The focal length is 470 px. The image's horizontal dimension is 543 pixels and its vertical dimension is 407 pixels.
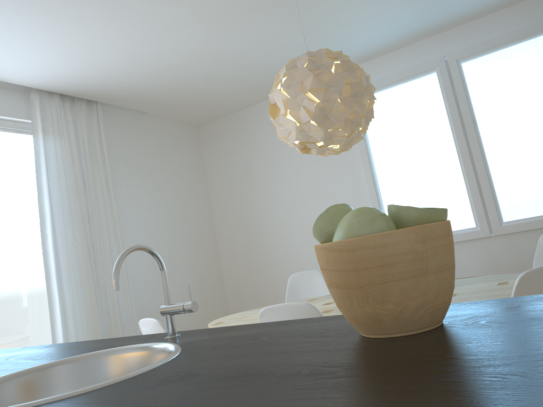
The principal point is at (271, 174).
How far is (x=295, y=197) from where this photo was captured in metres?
4.83

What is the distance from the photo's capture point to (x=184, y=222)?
16.2 ft

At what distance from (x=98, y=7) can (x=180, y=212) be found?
100 inches

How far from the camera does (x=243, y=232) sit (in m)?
5.15

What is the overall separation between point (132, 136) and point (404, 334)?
170 inches

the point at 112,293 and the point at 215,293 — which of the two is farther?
the point at 215,293

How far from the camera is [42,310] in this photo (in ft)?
11.6

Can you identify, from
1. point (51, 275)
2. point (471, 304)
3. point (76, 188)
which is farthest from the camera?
point (76, 188)

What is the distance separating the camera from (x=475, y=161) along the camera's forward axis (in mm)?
3904

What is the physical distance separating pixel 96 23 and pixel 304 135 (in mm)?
1526

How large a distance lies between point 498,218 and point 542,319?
3.57m

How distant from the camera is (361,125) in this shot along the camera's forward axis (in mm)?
2619

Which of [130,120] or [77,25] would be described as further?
[130,120]

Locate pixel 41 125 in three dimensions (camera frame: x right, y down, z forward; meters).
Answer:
(-1.82, -0.38, 3.72)

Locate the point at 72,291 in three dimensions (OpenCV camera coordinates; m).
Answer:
(-1.51, 0.89, 3.55)

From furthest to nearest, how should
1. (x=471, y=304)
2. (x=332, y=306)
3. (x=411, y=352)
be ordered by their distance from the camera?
(x=332, y=306) → (x=471, y=304) → (x=411, y=352)

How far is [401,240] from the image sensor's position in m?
0.61

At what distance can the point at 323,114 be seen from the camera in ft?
8.29

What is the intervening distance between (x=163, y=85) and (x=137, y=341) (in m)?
3.31

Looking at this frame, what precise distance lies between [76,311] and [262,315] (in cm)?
230

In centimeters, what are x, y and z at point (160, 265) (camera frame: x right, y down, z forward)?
(-25, 21, 108)

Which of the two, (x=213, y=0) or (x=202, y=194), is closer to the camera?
(x=213, y=0)

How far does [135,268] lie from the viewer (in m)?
4.25
